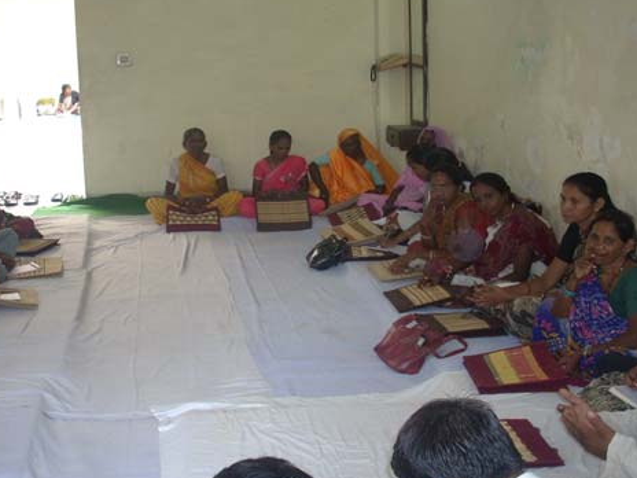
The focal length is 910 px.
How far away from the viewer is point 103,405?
3.92 meters

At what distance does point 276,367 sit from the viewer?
435cm

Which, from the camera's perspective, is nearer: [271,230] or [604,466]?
[604,466]

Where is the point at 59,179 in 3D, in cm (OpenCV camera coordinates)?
(-304, -70, 1053)

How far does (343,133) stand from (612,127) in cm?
386

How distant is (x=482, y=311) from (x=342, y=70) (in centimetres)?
493

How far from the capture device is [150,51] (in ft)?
29.9

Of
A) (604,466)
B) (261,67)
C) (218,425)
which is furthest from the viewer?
(261,67)

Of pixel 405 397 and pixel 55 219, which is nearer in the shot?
pixel 405 397

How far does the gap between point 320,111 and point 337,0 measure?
3.70 ft

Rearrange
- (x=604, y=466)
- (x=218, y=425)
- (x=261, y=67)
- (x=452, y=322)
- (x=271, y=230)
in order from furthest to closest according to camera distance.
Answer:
(x=261, y=67), (x=271, y=230), (x=452, y=322), (x=218, y=425), (x=604, y=466)

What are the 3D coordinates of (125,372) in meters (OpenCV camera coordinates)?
(-0.92, 0.64, 4.30)

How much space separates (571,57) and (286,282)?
222cm

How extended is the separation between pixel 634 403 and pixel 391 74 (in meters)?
6.20

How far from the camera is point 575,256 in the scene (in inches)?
183

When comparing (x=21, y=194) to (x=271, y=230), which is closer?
(x=271, y=230)

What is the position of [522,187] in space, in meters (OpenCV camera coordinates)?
(1.36, -0.34, 6.11)

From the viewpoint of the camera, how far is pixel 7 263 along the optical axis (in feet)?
19.8

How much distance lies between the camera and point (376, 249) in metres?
6.33

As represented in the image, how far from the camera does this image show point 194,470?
10.7 feet

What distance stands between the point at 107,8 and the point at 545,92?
16.5ft

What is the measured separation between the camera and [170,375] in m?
4.24

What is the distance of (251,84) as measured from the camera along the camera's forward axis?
364 inches
